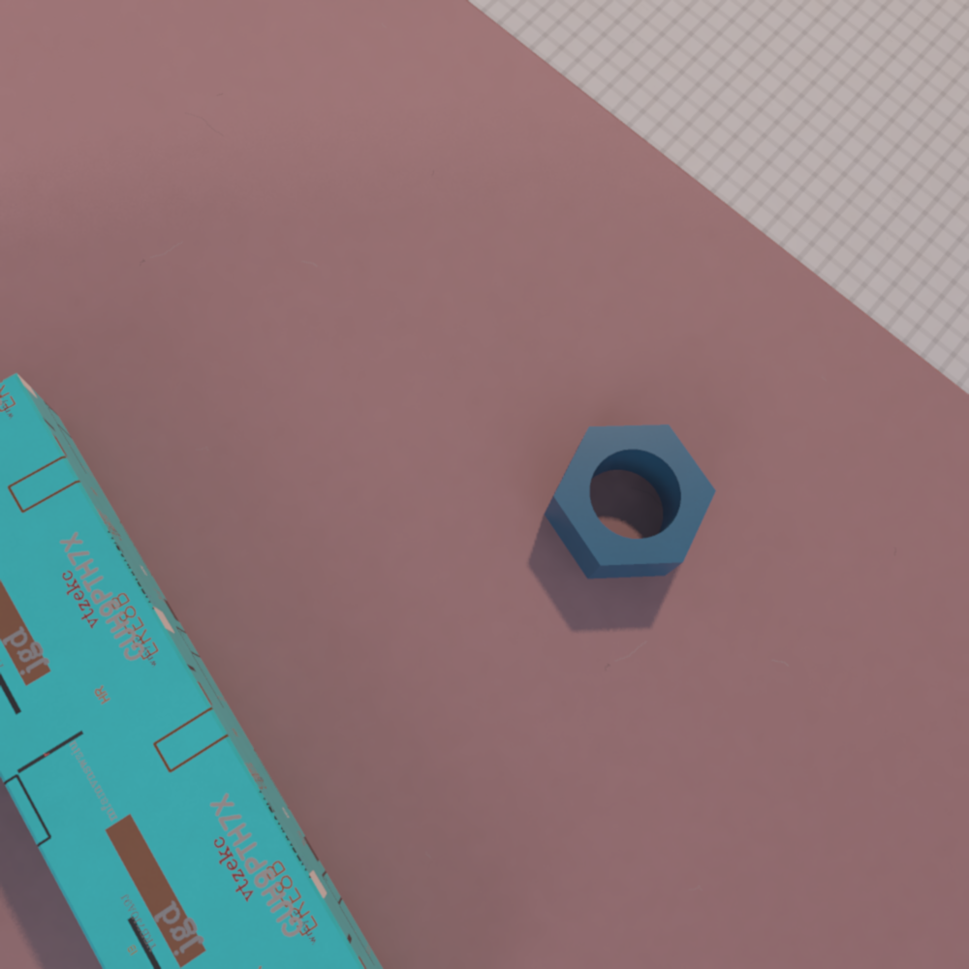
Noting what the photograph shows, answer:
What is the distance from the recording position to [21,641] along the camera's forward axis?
0.24 metres

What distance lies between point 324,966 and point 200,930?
0.03 metres

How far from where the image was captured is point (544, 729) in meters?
0.28

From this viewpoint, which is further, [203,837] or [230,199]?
[230,199]

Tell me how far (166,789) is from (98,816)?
0.62 inches

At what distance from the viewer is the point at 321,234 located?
12.35 inches

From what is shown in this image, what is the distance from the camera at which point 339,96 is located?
1.073ft

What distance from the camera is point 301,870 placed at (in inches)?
9.22

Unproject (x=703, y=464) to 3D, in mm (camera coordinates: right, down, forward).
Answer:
(64, -6, 303)

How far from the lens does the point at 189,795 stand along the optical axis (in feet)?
0.78

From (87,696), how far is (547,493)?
0.13m

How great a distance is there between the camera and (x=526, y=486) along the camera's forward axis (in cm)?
29.8

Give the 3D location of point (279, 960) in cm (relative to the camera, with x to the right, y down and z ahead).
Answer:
(-4.5, 10.5, 22.9)

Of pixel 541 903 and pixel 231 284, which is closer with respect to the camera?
pixel 541 903

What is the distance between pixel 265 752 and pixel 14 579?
7.7cm

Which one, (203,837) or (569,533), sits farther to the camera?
(569,533)

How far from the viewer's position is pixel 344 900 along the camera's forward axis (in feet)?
0.87
